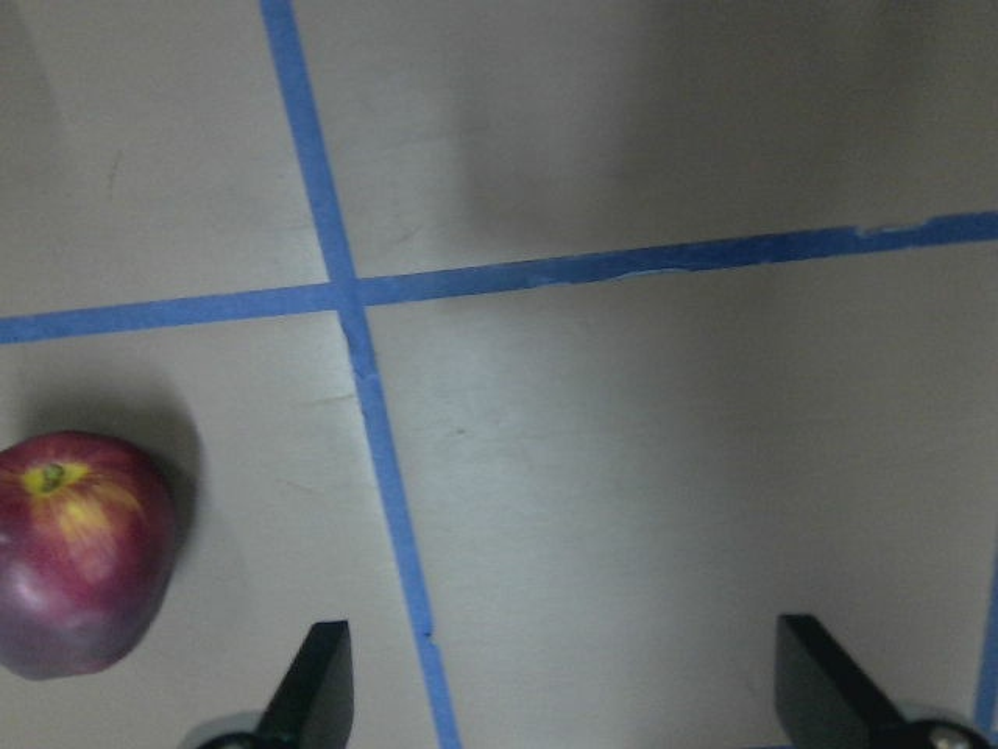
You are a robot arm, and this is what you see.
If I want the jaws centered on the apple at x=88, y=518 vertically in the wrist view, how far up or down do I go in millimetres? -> up by 3mm
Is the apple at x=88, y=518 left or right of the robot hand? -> left
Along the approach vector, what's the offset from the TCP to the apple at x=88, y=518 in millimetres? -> 73mm
